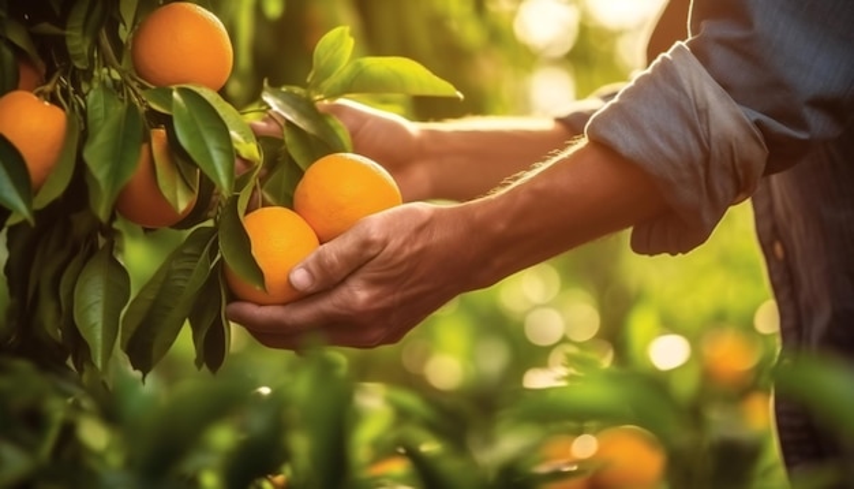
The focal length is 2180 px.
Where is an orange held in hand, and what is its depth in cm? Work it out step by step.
Pixel: (343, 193)
Edges: (293, 208), (392, 178)
Apparent span = √((392 - 293)² + (208 - 178)²) = 103 px
Actual span ≈ 7.4 cm
Distance = focal length · actual span / apparent span = 2180 · 7.4 / 103 = 156.6 cm
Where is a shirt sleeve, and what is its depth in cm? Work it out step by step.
Pixel: (684, 149)
Edges: (662, 56), (705, 239)
Apparent span = √((705 - 662)² + (239 - 56)²) = 188 px
Actual span ≈ 13.8 cm
Distance = focal length · actual span / apparent span = 2180 · 13.8 / 188 = 160.0 cm
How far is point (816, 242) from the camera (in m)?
1.851
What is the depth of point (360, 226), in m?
1.579
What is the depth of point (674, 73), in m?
1.602
